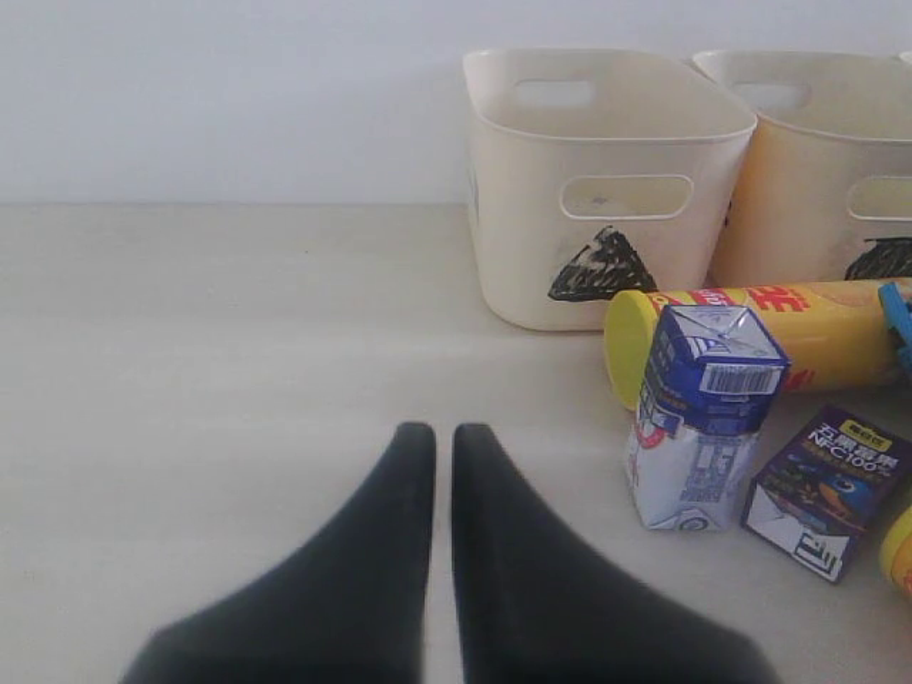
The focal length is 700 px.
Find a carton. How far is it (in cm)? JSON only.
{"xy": [703, 413], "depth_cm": 30.8}
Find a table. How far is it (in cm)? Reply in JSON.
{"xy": [214, 371], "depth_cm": 46.3}
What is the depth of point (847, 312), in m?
0.39
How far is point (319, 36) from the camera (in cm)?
60.4
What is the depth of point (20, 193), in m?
0.67
